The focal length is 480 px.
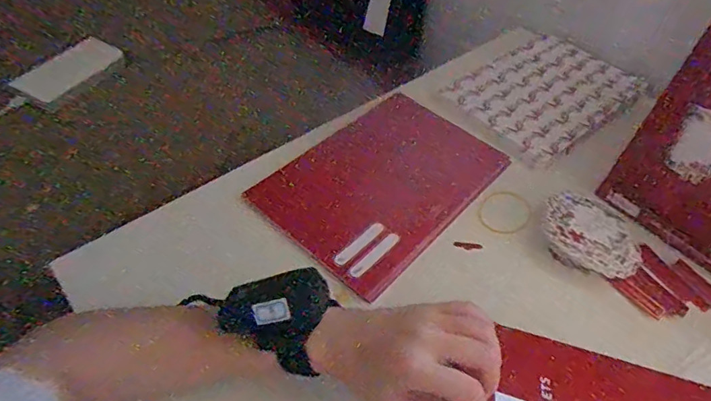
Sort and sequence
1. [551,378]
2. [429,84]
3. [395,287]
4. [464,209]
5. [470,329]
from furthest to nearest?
[429,84], [464,209], [395,287], [551,378], [470,329]

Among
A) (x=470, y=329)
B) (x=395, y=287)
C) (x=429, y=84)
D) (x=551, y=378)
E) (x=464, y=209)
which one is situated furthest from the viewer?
(x=429, y=84)

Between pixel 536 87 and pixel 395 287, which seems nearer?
pixel 395 287

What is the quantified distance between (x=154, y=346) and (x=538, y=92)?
0.541 metres

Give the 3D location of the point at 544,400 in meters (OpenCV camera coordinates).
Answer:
(0.139, 0.147, 0.346)

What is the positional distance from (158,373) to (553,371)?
29.3 centimetres

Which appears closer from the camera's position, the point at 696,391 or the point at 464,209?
the point at 696,391

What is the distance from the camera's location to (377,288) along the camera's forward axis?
442 millimetres

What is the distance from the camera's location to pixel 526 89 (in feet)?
2.070

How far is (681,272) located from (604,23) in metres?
0.416

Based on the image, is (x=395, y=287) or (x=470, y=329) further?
(x=395, y=287)

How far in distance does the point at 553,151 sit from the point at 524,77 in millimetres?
143

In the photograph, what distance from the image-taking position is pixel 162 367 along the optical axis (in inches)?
13.31

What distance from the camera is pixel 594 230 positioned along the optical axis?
453mm

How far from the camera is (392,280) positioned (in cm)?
44.7

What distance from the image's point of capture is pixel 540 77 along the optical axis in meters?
0.647

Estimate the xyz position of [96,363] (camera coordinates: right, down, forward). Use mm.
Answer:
(-171, 108, 326)

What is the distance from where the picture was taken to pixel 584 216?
46.5cm

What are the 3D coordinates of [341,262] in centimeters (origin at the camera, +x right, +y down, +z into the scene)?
(-1.2, 5.9, 45.1)

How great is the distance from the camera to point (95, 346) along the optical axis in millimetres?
326

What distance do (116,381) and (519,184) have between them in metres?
0.423

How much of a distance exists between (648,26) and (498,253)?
0.464 meters

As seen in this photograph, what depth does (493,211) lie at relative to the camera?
1.659 feet
